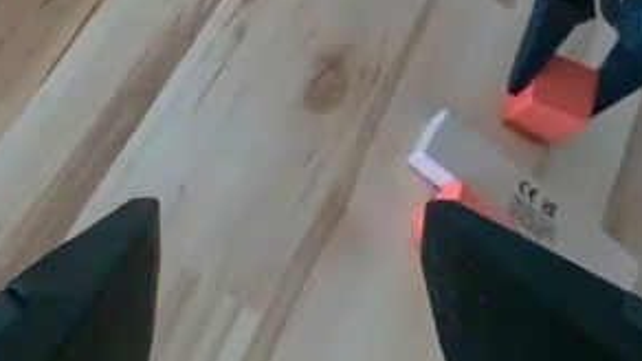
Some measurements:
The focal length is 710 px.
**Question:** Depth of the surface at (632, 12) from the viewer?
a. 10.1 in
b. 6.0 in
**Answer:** a

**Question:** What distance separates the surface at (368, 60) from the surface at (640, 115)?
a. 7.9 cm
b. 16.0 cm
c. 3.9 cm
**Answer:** b

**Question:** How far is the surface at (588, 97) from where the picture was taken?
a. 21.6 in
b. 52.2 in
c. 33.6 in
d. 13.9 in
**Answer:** d

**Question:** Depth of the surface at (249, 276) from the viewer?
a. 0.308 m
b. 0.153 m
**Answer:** a

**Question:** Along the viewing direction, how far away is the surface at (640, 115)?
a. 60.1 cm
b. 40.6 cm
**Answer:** b

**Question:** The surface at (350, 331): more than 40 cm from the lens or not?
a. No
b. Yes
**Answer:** a

